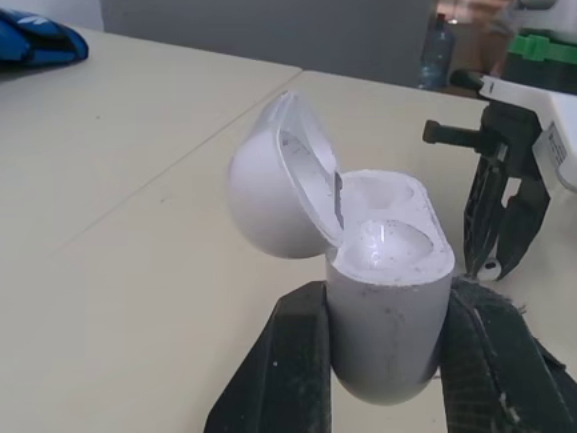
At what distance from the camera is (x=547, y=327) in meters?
0.279

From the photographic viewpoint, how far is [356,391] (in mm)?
87

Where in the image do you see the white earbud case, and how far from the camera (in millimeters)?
(368, 272), 77 millimeters

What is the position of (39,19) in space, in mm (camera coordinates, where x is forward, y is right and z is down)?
(602, -263, -209)

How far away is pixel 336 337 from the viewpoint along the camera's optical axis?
0.277 ft

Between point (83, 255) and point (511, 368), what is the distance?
29.1 cm

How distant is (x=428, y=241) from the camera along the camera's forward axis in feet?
0.271

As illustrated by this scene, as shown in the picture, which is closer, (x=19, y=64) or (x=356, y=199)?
(x=356, y=199)

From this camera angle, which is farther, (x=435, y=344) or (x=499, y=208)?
(x=499, y=208)

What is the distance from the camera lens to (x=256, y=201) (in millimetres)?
79

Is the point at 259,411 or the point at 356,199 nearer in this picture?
the point at 259,411

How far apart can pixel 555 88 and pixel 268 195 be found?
234 millimetres

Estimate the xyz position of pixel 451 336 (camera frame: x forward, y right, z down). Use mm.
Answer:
(79, 25, 19)

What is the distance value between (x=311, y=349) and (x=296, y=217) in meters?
0.020

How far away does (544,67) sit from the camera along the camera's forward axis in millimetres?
256

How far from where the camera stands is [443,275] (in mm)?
75

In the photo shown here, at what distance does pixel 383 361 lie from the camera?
0.264ft

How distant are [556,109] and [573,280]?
0.148 m
